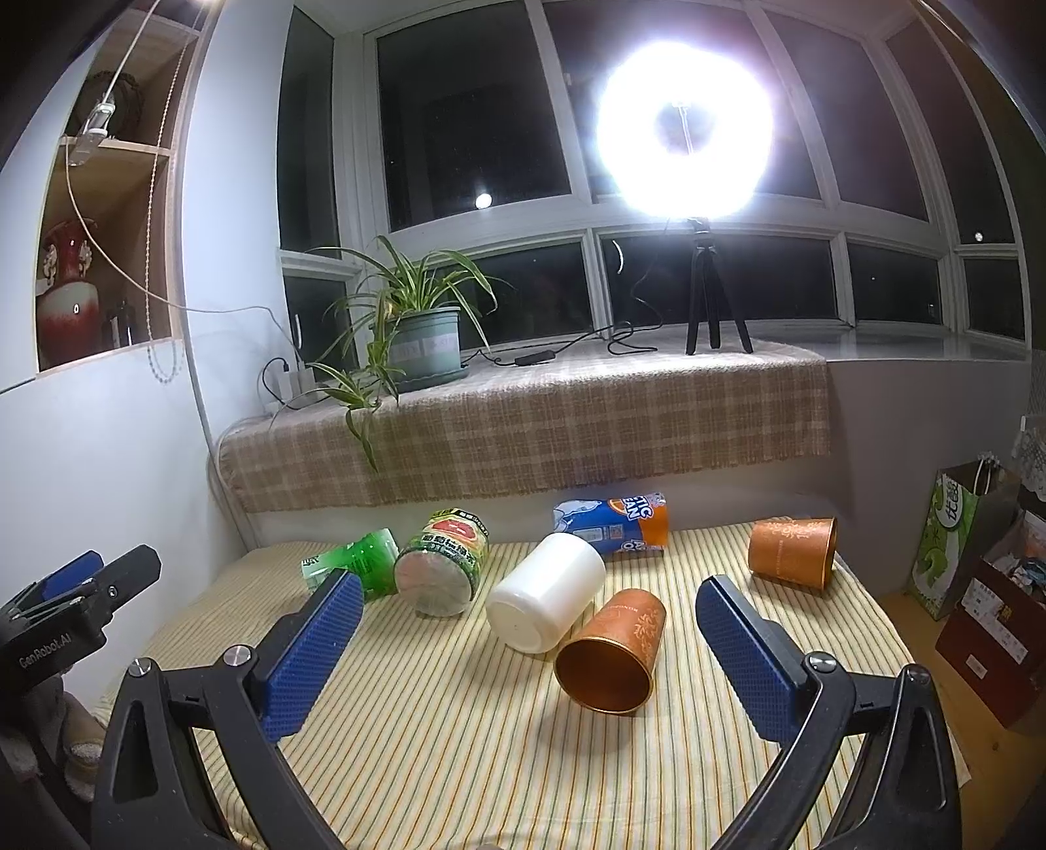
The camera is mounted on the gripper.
Suppose a coordinate system puts the green bottle at (372, 556) at a lower x than the blue-orange packet at (633, 524). Toward which image side, right or left, does x increase? Answer in JSON.

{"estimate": "right"}

Suppose the green bottle at (372, 556) got nudged directly toward the blue-orange packet at (633, 524). Would it move to the right or left in the image? Answer in JSON.

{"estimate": "right"}

